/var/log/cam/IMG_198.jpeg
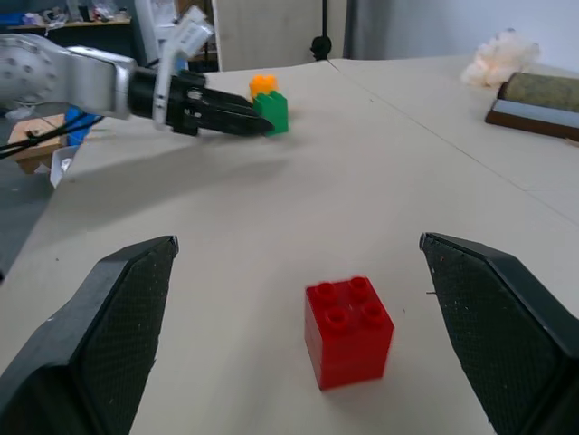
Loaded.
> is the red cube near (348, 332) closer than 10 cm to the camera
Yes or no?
No
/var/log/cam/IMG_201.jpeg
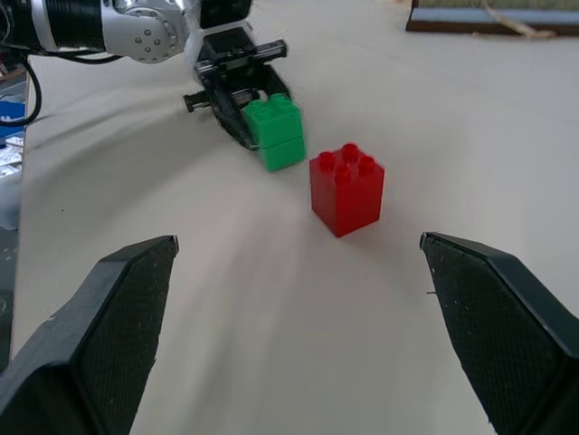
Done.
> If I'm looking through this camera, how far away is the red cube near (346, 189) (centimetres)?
18.7
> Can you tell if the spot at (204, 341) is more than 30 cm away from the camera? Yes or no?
No
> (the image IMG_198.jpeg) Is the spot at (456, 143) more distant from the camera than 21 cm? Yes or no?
Yes
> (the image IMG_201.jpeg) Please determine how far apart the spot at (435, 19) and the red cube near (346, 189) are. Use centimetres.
38.9
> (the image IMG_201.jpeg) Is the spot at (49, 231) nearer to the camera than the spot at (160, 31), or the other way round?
spot at (49, 231)
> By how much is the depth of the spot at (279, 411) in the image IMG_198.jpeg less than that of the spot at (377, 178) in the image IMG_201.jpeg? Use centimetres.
3.5
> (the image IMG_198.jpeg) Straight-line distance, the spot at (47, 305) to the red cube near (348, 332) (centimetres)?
18.3
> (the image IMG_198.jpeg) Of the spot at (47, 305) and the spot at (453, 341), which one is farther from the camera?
spot at (47, 305)
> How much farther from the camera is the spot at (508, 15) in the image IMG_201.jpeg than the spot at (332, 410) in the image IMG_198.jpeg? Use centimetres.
27.3
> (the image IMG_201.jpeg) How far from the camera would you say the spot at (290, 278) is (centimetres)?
19.0
